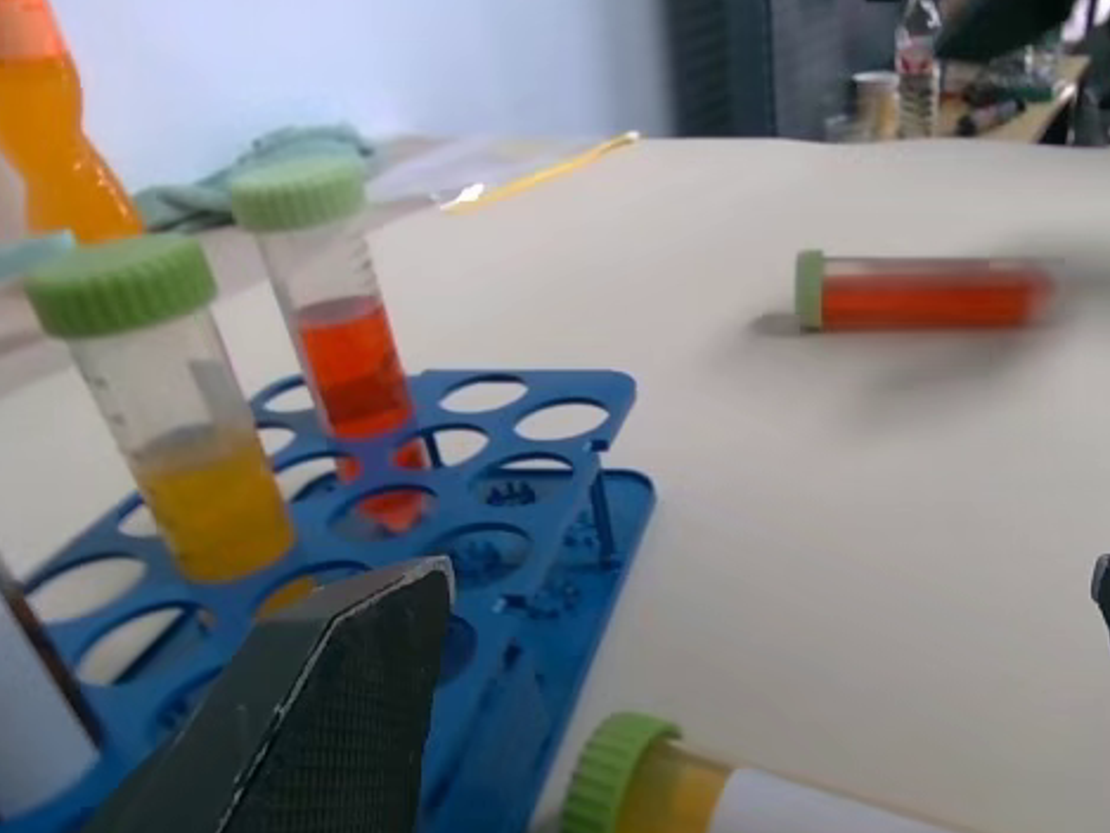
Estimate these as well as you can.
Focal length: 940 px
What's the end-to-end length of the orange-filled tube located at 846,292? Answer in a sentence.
The longest visible dimension of the orange-filled tube located at 846,292 is 10.9 cm.
